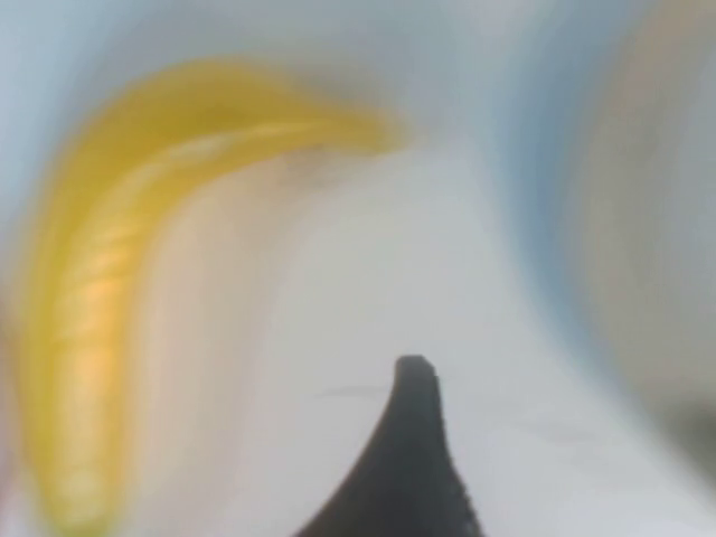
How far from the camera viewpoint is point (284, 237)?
0.238 m

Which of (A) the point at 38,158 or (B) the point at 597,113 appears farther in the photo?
(A) the point at 38,158

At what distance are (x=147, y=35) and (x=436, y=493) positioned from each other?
21.8 cm

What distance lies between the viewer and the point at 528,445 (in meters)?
0.224

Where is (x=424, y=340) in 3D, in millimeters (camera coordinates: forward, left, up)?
(230, -23, -20)

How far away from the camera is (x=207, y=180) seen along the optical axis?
24.1 cm

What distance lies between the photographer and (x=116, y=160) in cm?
24.0

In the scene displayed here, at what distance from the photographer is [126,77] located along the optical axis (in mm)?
246

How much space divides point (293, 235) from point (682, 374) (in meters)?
0.133

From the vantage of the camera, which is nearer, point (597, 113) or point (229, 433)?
point (597, 113)

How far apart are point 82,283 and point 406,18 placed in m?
0.143

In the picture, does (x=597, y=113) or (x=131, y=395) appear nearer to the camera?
(x=597, y=113)

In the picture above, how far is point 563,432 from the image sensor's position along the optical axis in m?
0.221

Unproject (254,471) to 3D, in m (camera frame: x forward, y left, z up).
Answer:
(0.245, 0.036, -0.068)

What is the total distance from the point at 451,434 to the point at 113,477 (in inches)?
7.52

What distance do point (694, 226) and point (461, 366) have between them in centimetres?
8.3

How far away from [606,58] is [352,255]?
0.333ft

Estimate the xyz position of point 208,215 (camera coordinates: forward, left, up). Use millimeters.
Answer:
(243, 53, 24)

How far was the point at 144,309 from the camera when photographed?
0.247 meters

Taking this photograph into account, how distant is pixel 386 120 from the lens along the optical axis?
23.0cm

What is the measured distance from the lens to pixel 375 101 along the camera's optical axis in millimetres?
231
